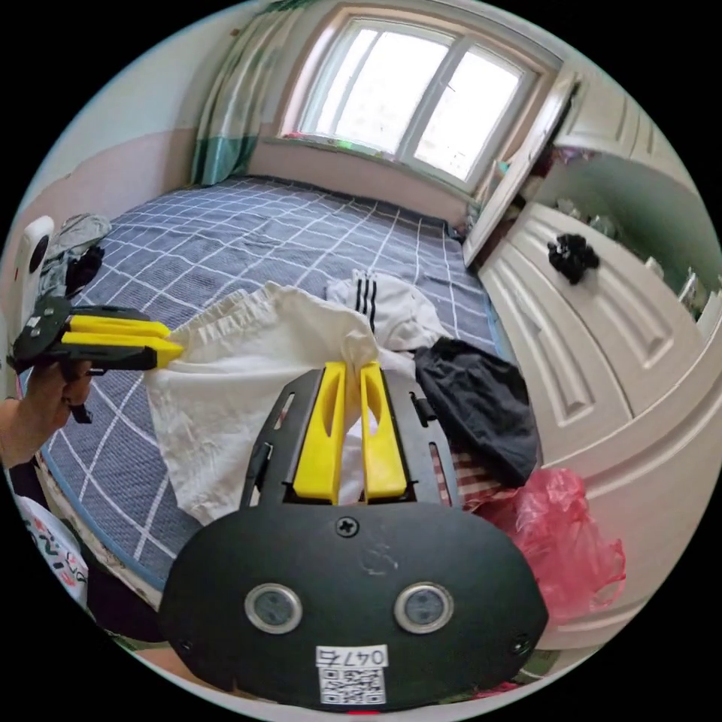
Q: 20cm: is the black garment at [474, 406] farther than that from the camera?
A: yes
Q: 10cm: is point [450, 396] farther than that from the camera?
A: yes
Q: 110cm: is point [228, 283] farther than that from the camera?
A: no
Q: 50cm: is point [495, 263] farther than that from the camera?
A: yes
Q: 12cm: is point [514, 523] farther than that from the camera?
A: yes
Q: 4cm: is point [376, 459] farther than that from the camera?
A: yes
